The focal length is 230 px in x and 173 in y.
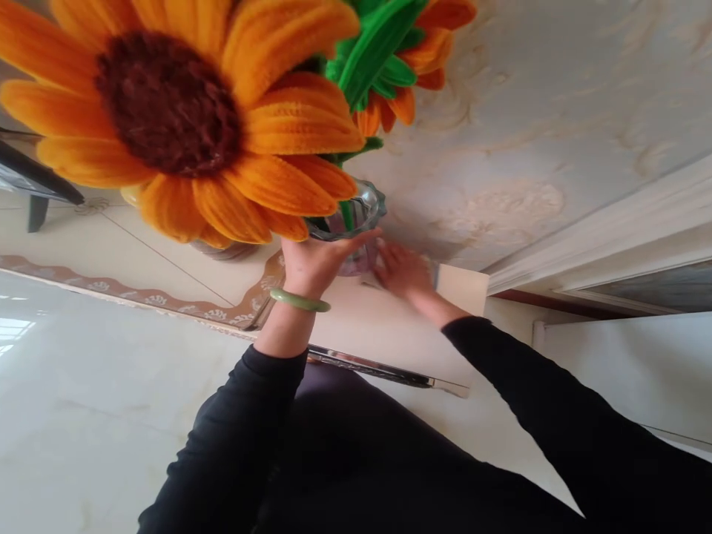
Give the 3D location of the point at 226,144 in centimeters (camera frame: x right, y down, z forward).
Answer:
(-6.0, -7.5, 10.7)

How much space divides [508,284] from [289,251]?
72.9 cm

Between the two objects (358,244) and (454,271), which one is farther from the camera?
(454,271)

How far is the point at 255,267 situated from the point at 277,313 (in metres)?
0.149

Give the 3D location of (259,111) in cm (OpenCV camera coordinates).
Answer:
(-4.2, -8.8, 10.0)

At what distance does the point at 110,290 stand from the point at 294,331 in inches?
12.17

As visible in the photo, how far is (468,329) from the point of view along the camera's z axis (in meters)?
0.375

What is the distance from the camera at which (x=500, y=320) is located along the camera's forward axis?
0.851 metres

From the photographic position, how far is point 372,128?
10.32 inches

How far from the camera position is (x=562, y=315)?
916 millimetres

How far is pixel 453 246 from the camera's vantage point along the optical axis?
2.076ft

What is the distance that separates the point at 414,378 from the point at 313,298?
1.071 ft

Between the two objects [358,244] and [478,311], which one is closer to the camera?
[358,244]

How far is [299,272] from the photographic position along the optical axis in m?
0.228

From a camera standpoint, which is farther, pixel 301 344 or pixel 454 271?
pixel 454 271

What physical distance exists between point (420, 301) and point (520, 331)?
66.9 centimetres

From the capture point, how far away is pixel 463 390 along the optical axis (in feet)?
1.363

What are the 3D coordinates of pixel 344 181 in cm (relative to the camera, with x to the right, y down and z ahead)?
(-0.7, -6.5, 13.3)

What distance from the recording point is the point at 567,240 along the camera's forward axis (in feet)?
1.623

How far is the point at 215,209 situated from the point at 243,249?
0.225m

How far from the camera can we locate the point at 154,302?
320 mm
